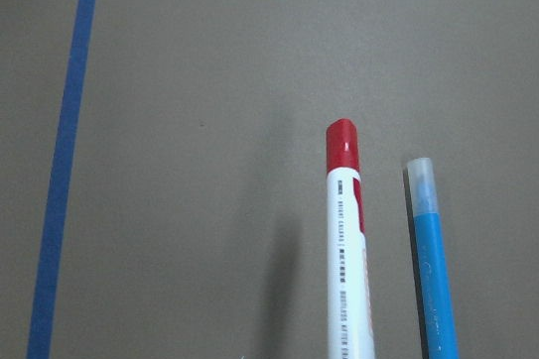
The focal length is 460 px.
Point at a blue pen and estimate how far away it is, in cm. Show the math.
Location: (435, 290)
Edges: (421, 281), (446, 278)
Apparent size = √((446 − 421)² + (281 − 278)²) = 25 px
Physical size ≈ 1.4 cm
Distance from the camera = focal length × physical size / apparent size = 460 × 1.4 / 25 = 25.8 cm
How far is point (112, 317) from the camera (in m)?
0.230
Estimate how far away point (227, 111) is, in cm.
28.3
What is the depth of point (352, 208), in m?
0.165
